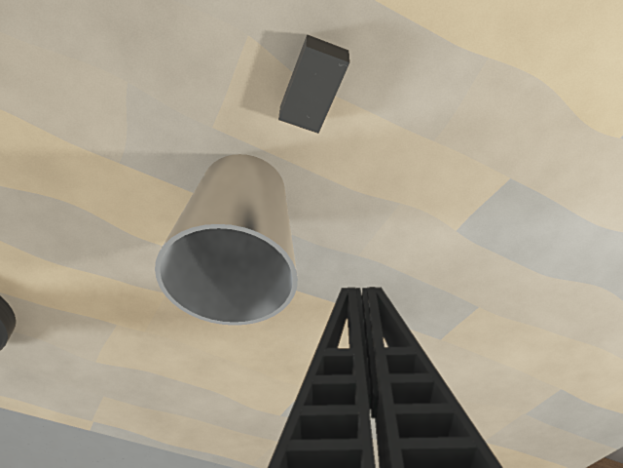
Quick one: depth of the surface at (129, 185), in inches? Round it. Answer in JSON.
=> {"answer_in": 16}
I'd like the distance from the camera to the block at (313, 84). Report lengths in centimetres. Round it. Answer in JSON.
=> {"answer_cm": 32}
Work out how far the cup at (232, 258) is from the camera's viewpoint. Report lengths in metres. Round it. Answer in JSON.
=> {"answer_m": 0.39}
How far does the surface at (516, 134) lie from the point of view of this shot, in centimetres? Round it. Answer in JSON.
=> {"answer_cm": 36}
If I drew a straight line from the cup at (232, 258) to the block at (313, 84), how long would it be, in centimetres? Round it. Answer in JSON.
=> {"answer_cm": 13}
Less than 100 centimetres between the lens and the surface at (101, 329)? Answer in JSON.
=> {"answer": true}
